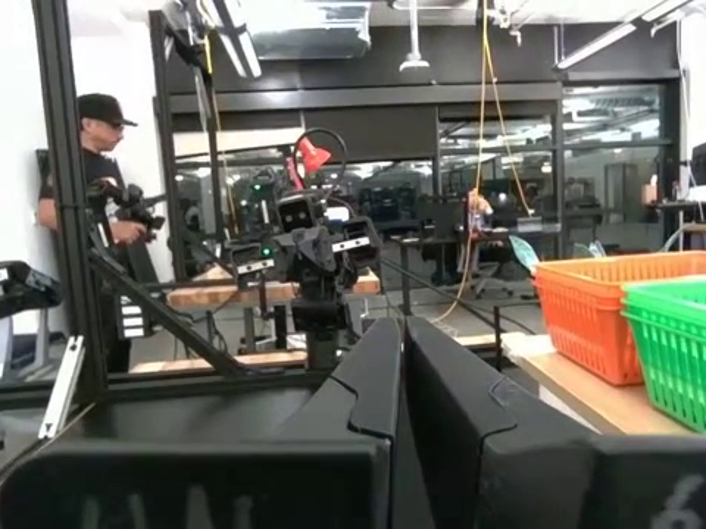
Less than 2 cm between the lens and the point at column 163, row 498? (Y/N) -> N
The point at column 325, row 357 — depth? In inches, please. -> Around 29.0 in.
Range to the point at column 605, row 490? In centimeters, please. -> It's roughly 3.6 cm from the lens.
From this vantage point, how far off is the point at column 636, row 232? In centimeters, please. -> Around 411.9 cm.
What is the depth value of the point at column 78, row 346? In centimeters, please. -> I'd estimate 69.2 cm.
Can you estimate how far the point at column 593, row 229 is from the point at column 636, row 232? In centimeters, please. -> The distance is about 39.7 cm.
